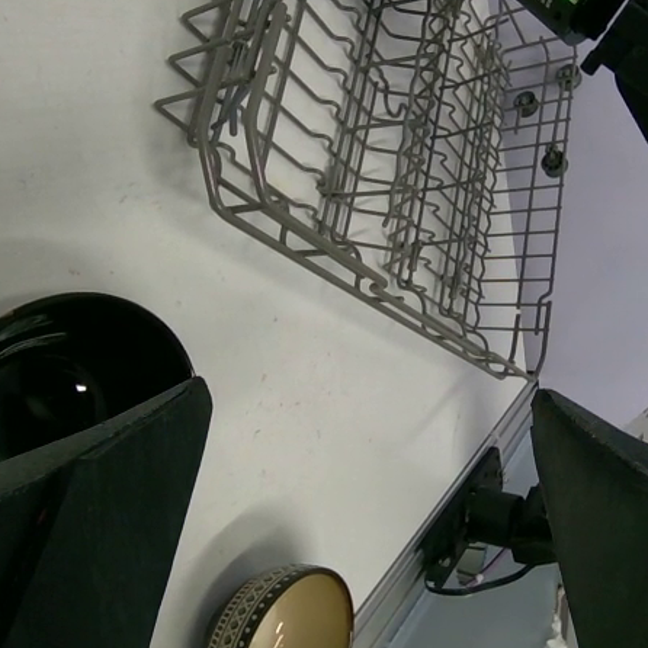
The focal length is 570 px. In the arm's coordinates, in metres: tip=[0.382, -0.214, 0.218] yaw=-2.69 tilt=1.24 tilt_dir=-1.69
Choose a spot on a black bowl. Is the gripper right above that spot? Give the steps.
Black bowl: at (71, 359)
Where the gripper would land: (24, 375)
Gap right in the picture ~ 0.019 m
Gap up in the picture ~ 0.007 m
Picture right, in the arm's axes = (cos(yaw), sin(yaw)) = (cos(-2.69), sin(-2.69)) = (-0.900, -0.436)
Picture up, in the arm's axes = (-sin(yaw), cos(yaw)) = (0.436, -0.900)
Move = gap right * picture right + gap up * picture up = 0.019 * (-0.900, -0.436) + 0.007 * (0.436, -0.900) = (-0.014, -0.015) m
New position = tip + move = (0.382, -0.214) + (-0.014, -0.015) = (0.368, -0.229) m
Length of the move = sqrt((-0.014)**2 + (-0.015)**2) = 0.021 m
Lined up (within 0.02 m)? 0.021 >= 0.02, so no
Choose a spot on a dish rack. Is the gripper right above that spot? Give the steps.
Dish rack: at (379, 131)
Where the gripper would land: (24, 375)
Gap right in the picture ~ 0.290 m
Gap up in the picture ~ 0.208 m
Picture right, in the arm's axes = (cos(yaw), sin(yaw)) = (cos(-2.69), sin(-2.69)) = (-0.900, -0.436)
Picture up, in the arm's axes = (-sin(yaw), cos(yaw)) = (0.436, -0.900)
Move = gap right * picture right + gap up * picture up = 0.290 * (-0.900, -0.436) + 0.208 * (0.436, -0.900) = (-0.170, -0.314) m
New position = tip + move = (0.382, -0.214) + (-0.170, -0.314) = (0.212, -0.528) m
Length of the move = sqrt((-0.170)**2 + (-0.314)**2) = 0.357 m
Lined up (within 0.02 m)? 0.357 >= 0.02, so no
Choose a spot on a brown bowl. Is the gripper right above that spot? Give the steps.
Brown bowl: at (285, 624)
Where the gripper would land: (24, 375)
Gap right in the picture ~ 0.180 m
Gap up in the picture ~ -0.179 m
Picture right, in the arm's axes = (cos(yaw), sin(yaw)) = (cos(-2.69), sin(-2.69)) = (-0.900, -0.436)
Picture up, in the arm's axes = (-sin(yaw), cos(yaw)) = (0.436, -0.900)
Move = gap right * picture right + gap up * picture up = 0.180 * (-0.900, -0.436) + (-0.179) * (0.436, -0.900) = (-0.240, 0.083) m
New position = tip + move = (0.382, -0.214) + (-0.240, 0.083) = (0.142, -0.131) m
Length of the move = sqrt((-0.240)**2 + 0.083**2) = 0.254 m
Lined up (within 0.02 m)? 0.254 >= 0.02, so no
